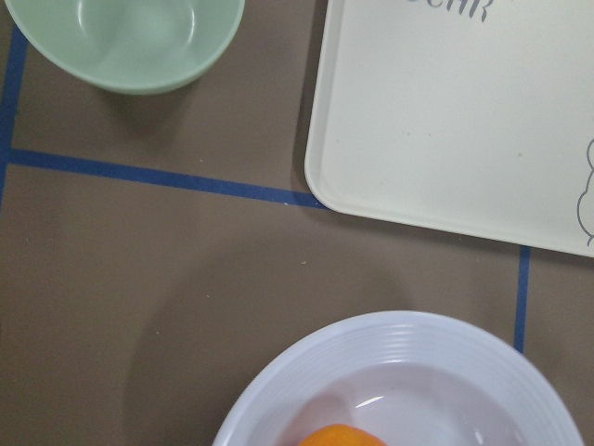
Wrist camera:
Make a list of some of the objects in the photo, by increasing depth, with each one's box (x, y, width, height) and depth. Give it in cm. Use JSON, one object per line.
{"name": "light green bowl", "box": [6, 0, 238, 94], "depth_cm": 28.5}
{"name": "white rectangular tray", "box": [305, 0, 289, 256], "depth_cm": 35.4}

